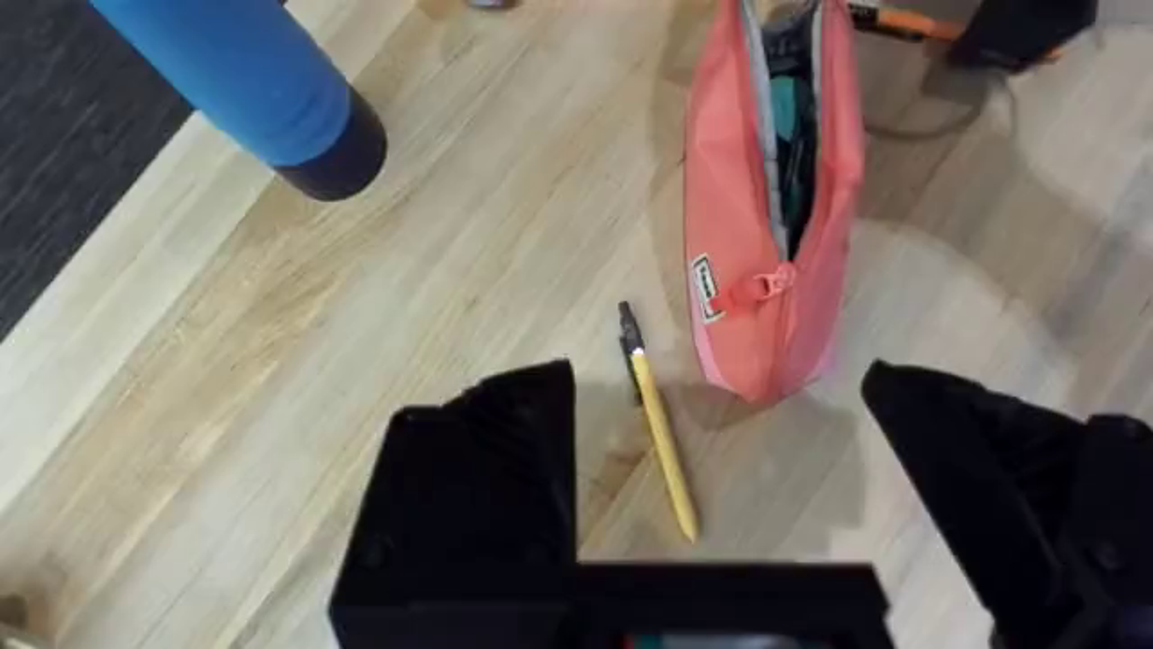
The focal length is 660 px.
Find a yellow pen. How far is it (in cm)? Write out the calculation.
Position in the image: (631, 330)
Edge pixels: (620, 304), (695, 541)
Apparent size = √((695 − 620)² + (541 − 304)²) = 249 px
True size ≈ 14.7 cm
Depth = focal length × true size ÷ apparent size = 660 × 14.7 ÷ 249 = 39.0 cm
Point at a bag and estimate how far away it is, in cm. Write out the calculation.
Position in the image: (775, 155)
Edge pixels: (685, 201), (854, 201)
Apparent size = 854 − 685 = 169 px
True size ≈ 9.0 cm
Depth = focal length × true size ÷ apparent size = 660 × 9.0 ÷ 169 = 35.1 cm
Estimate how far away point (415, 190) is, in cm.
44.6
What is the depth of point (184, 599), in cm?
41.1
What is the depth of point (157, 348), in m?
0.446
